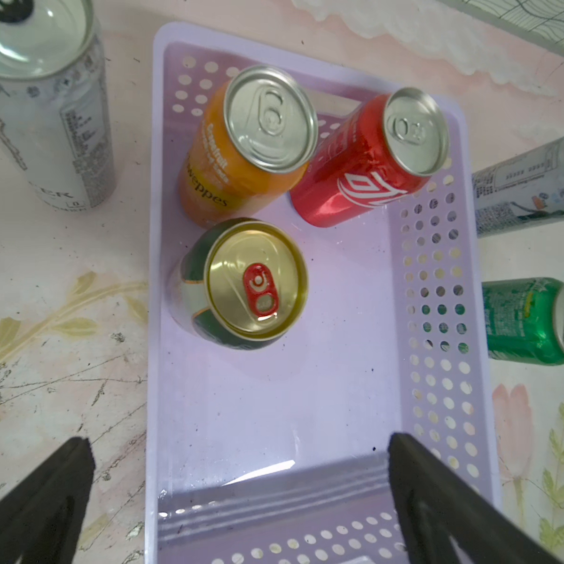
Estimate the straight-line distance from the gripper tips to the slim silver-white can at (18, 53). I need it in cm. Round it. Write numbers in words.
fourteen centimetres
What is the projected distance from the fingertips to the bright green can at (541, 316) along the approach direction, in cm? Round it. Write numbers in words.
thirteen centimetres
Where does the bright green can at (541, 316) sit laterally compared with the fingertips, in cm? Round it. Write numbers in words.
twenty-two centimetres to the right
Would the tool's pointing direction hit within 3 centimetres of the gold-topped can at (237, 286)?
yes
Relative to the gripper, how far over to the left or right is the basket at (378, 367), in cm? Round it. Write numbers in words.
fourteen centimetres to the right
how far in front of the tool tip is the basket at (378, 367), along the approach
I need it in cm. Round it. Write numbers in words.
eighteen centimetres
